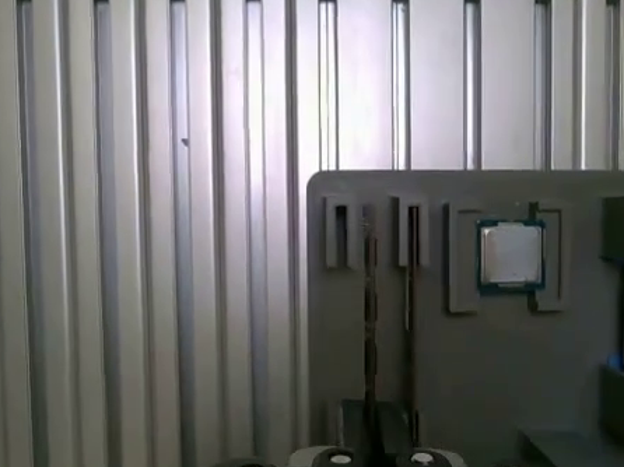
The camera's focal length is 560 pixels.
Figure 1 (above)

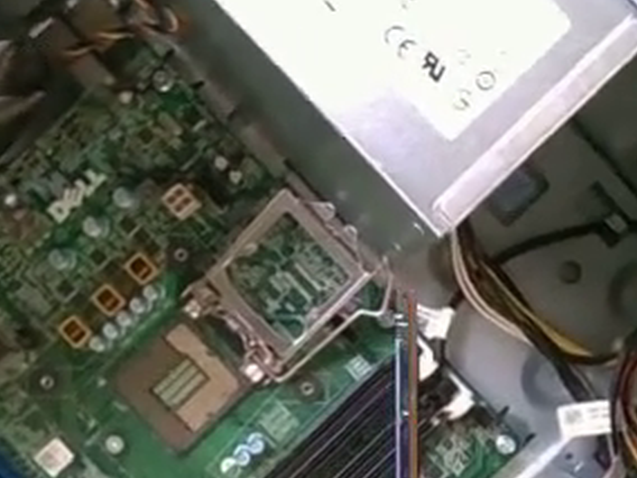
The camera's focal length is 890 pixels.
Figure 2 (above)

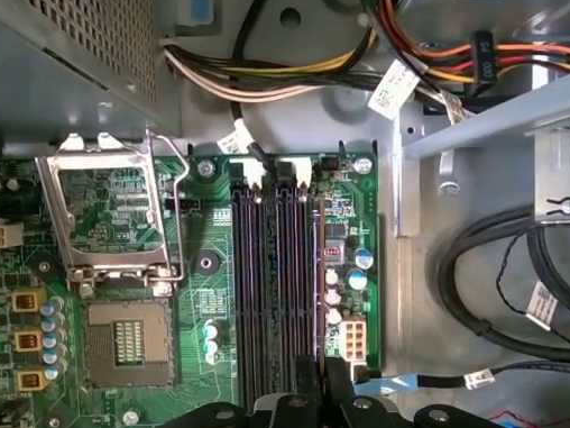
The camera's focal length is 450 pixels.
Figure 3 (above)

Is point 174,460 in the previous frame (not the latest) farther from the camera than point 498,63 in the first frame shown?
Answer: yes
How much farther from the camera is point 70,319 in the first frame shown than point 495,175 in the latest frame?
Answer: 3 inches
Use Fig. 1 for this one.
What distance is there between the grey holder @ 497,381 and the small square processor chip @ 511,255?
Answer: about 3 inches
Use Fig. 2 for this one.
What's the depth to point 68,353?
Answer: about 14 inches
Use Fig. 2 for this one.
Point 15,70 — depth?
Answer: about 11 inches
